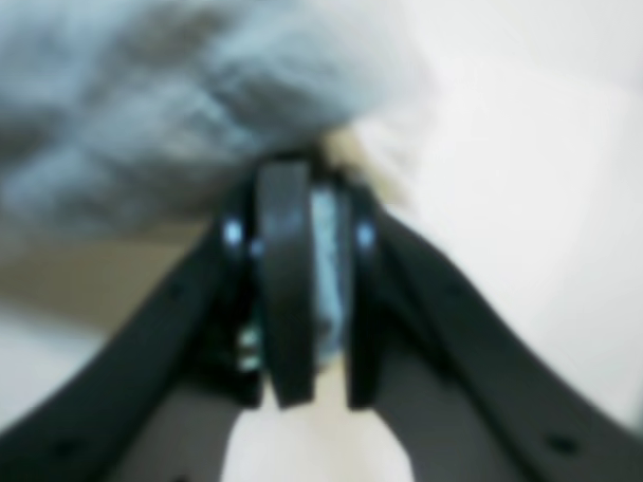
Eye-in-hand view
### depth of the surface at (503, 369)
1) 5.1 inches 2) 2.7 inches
2

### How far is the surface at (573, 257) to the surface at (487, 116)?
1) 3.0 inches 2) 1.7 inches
1

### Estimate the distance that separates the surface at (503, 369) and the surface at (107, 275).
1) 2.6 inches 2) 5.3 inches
2

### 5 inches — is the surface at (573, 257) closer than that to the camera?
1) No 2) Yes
1

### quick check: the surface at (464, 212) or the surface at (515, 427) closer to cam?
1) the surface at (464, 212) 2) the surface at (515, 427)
2

